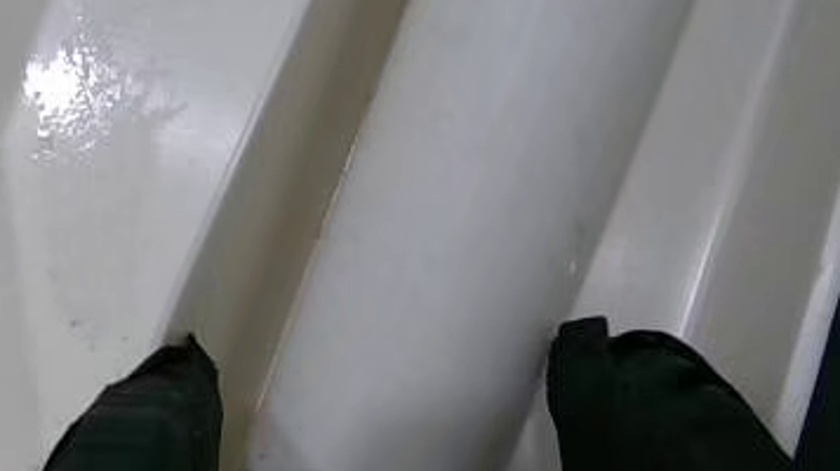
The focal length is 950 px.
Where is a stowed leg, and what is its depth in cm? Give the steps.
Position in the image: (490, 184)
Edge pixels: (332, 211), (568, 305)
Size in pixels = sqrt((568 - 332)^2 + (305 - 211)^2) = 254 px
True size: about 2.8 cm
Depth = focal length * true size / size in pixels = 950 * 2.8 / 254 = 10.5 cm
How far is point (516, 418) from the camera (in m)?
0.106
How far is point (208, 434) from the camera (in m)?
0.090
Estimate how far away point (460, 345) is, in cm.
10.0
